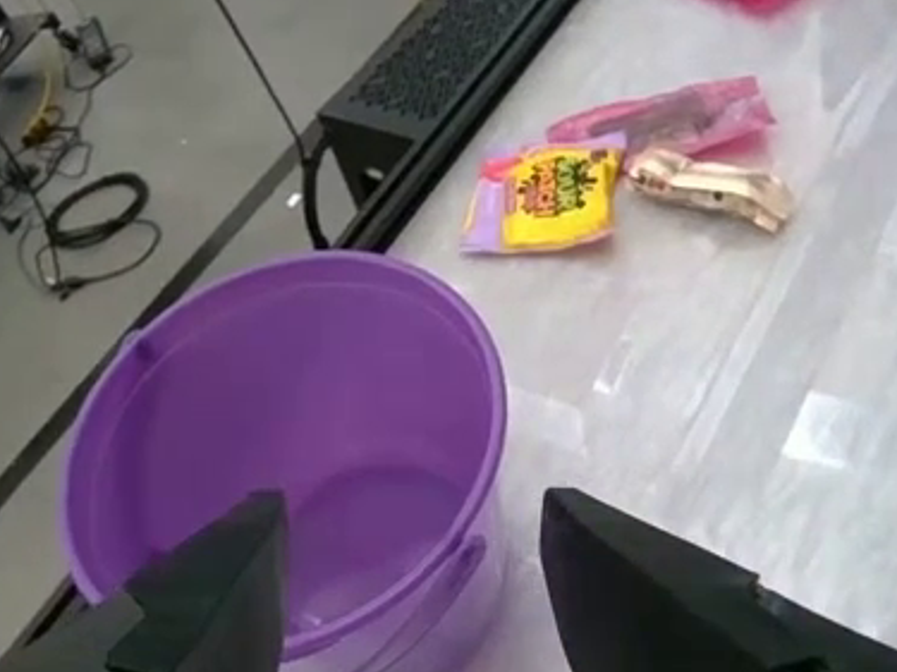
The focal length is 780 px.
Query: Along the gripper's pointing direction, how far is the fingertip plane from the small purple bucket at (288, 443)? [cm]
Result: About 20.7 cm.
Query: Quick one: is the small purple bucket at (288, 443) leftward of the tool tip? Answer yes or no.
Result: Yes.
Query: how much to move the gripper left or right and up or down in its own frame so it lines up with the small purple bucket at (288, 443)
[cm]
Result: 3.8 cm left, 7.4 cm down.
